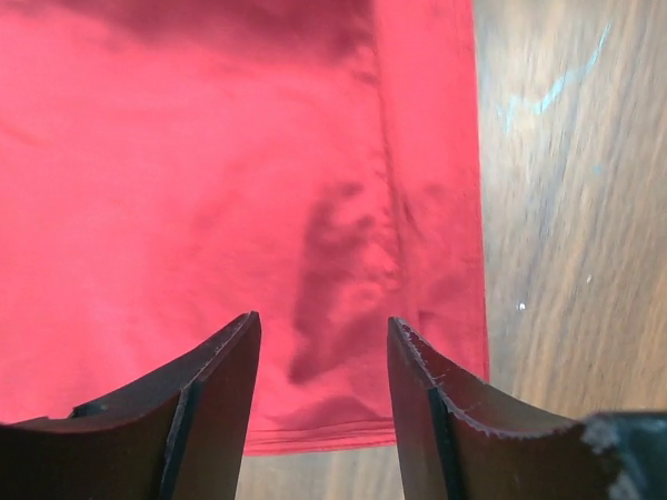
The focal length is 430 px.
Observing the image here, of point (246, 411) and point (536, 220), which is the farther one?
point (536, 220)

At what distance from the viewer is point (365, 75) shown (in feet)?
0.604

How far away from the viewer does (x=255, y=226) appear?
0.660ft

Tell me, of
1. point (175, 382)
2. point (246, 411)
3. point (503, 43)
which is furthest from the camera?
point (503, 43)

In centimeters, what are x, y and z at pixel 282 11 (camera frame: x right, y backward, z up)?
(-2.1, -18.4, 10.1)

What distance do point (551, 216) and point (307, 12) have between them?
135 mm

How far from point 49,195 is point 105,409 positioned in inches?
7.16

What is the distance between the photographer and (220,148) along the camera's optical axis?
19.8cm

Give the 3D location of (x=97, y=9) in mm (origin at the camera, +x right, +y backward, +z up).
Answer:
(-106, -196, 108)

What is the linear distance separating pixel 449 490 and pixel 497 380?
0.488 ft

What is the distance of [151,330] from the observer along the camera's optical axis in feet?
0.712

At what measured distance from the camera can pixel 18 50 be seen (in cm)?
20.5

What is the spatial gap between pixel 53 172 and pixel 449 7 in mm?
196

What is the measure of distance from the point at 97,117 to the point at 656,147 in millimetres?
246

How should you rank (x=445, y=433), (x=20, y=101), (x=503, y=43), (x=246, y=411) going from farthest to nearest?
(x=20, y=101) > (x=503, y=43) > (x=246, y=411) > (x=445, y=433)

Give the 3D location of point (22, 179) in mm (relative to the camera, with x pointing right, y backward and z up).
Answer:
(-152, -215, 35)

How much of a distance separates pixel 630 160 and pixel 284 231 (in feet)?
0.495

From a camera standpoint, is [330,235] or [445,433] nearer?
[445,433]

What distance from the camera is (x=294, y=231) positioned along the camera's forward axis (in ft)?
0.653

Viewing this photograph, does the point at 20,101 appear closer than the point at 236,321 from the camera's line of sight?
No

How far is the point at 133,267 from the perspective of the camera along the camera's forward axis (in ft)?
0.700

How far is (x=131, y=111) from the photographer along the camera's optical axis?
0.660 ft

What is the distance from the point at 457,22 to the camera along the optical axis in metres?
0.176
